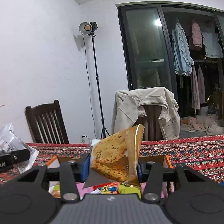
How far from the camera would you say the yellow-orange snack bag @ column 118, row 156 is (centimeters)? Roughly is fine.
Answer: 11 cm
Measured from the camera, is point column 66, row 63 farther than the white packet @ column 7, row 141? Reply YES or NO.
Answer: YES
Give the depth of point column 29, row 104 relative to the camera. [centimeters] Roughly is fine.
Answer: 86 cm
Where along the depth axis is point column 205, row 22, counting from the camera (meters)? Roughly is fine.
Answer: 1.84 m
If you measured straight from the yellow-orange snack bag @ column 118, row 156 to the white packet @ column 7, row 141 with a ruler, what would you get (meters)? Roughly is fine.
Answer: 0.18 m
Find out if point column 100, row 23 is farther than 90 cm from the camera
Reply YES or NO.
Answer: YES
